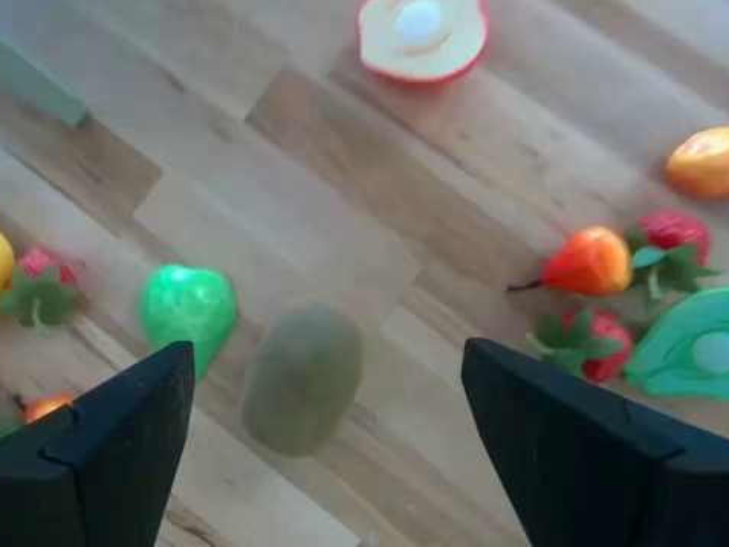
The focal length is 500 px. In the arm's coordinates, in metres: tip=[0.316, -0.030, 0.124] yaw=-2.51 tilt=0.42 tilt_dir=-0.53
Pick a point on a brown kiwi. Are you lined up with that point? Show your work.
Brown kiwi: at (306, 376)
Going straight down, the gripper lands at: (362, 316)
Error right in the image ≈ -0.022 m
Error up in the image ≈ -0.023 m
Image right, in the arm's axes = (cos(yaw), sin(yaw)) = (cos(-2.51), sin(-2.51)) = (-0.807, -0.590)
Image up, in the arm's axes = (-sin(yaw), cos(yaw)) = (0.590, -0.807)
Move = error right · image right + error up · image up = -0.022 · (-0.807, -0.590) + (-0.023) · (0.590, -0.807) = (0.004, 0.032) m
Goal = tip + move = (0.316, -0.030) + (0.004, 0.032) = (0.320, 0.002) m
Length of the move = √(0.004² + 0.032²) = 0.032 m
Lined up (within 0.02 m)? 0.032 ≥ 0.02, so no
